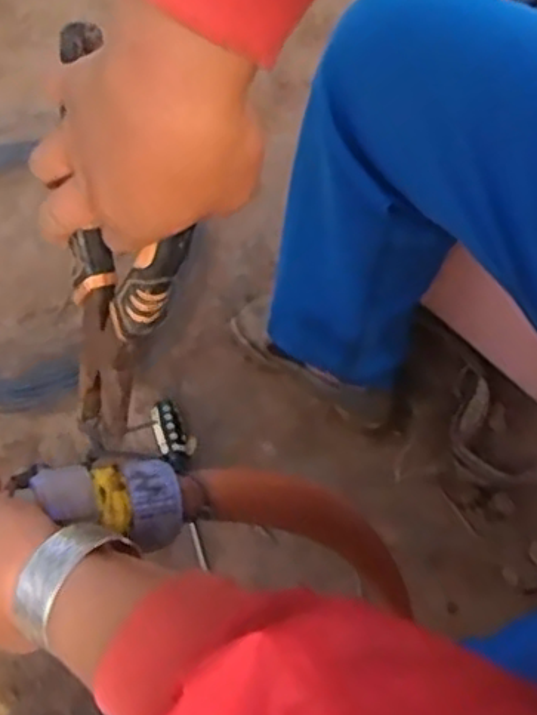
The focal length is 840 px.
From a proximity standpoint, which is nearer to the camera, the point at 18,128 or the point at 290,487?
the point at 290,487

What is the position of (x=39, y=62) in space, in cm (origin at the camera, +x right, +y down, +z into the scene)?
(-37.3, -48.0, 135.0)

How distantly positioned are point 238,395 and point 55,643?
0.647m

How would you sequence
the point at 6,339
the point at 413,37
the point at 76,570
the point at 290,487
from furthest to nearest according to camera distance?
the point at 6,339, the point at 413,37, the point at 290,487, the point at 76,570

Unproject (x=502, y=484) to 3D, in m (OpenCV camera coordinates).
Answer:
(0.242, 0.131, 0.868)

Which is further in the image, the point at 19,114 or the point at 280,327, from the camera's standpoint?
the point at 19,114

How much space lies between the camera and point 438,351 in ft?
3.153

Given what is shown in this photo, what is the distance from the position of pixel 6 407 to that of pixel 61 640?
0.717 metres

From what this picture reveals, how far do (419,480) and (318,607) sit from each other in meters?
0.597

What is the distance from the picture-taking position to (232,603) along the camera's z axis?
0.312 meters

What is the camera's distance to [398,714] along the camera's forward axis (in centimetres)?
26.3

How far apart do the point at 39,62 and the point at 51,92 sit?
0.281ft

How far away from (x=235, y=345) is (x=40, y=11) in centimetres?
84.3

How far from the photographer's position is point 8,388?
1031 millimetres

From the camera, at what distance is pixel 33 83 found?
1316mm

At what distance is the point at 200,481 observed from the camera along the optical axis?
0.449 metres

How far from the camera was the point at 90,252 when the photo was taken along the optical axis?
0.407m

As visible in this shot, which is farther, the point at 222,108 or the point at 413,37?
the point at 413,37

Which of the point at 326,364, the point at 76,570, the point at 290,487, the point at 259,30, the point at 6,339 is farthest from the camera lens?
the point at 6,339

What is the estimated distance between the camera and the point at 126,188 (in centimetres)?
30.4

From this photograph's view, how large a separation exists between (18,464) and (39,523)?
0.595 meters

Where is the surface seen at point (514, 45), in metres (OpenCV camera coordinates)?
(0.155, -0.197, 0.524)

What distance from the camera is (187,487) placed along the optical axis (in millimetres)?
444
